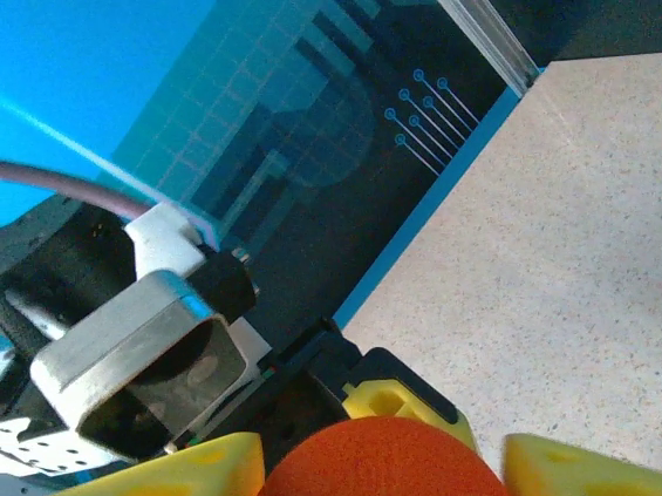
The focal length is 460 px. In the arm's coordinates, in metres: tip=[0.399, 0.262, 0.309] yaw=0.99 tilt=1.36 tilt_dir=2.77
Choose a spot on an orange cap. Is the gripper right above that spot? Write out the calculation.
Orange cap: at (381, 481)
Going straight down, the gripper lands at: (383, 456)
Error right in the picture ≈ 0.009 m
Error up in the picture ≈ -0.011 m
Picture right, in the arm's axes = (cos(yaw), sin(yaw)) = (cos(0.99), sin(0.99)) = (0.549, 0.836)
Picture up, in the arm's axes = (-sin(yaw), cos(yaw)) = (-0.836, 0.549)
Move = error right × picture right + error up × picture up = 0.009 × (0.549, 0.836) + (-0.011) × (-0.836, 0.549) = (0.014, 0.001) m
New position = tip + move = (0.399, 0.262) + (0.014, 0.001) = (0.413, 0.263) m
Distance to move = √(0.014² + 0.001²) = 0.014 m
Lined up (within 0.02 m)? 0.014 < 0.02, so yes
